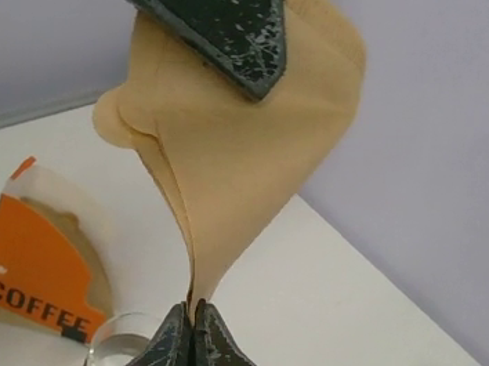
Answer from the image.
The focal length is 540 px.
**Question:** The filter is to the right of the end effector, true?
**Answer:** Yes.

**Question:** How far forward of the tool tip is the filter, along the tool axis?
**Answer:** 1.3 in.

